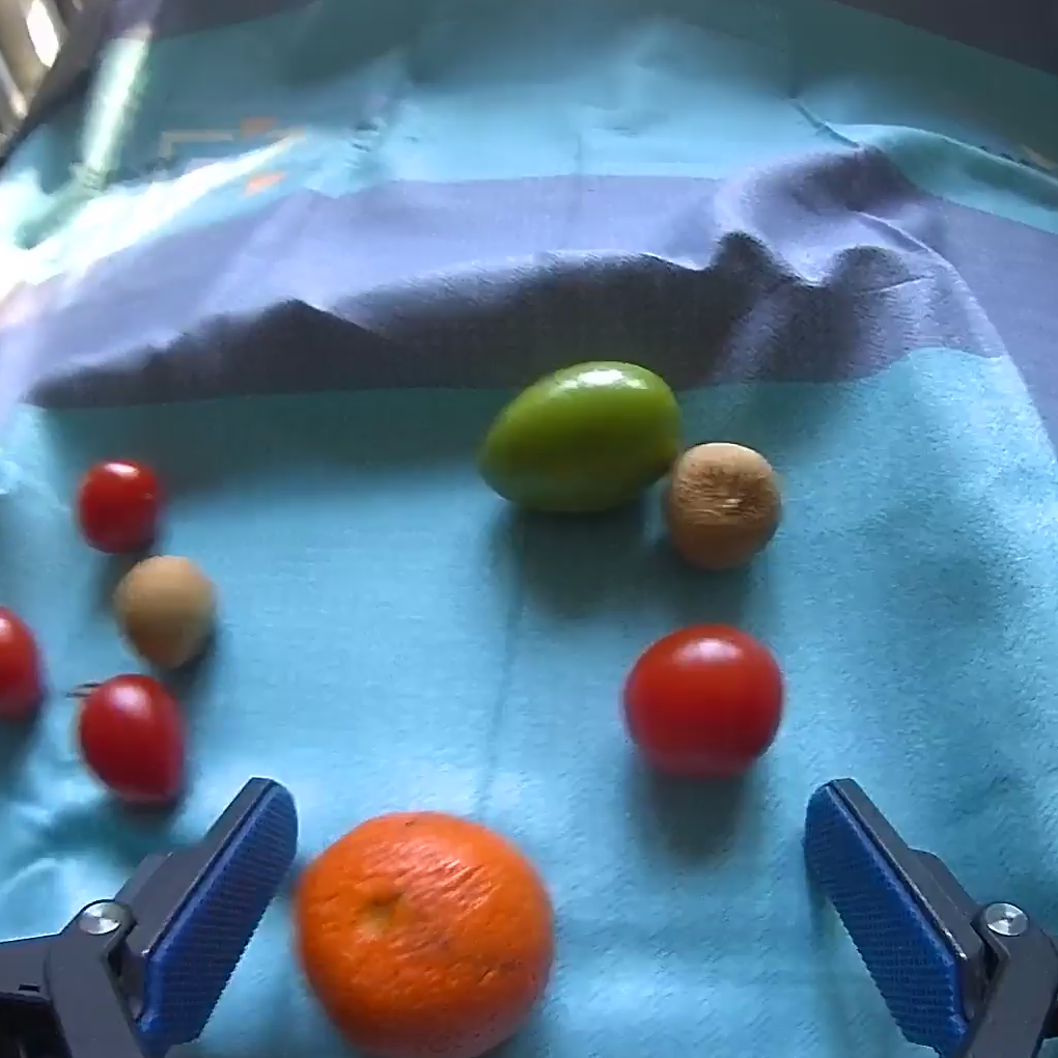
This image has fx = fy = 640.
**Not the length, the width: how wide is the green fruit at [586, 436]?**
About 4.0 cm

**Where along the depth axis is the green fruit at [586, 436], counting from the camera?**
About 12.1 cm

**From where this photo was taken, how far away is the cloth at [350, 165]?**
About 23.7 cm

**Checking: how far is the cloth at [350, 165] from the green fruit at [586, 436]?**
About 23.0 cm

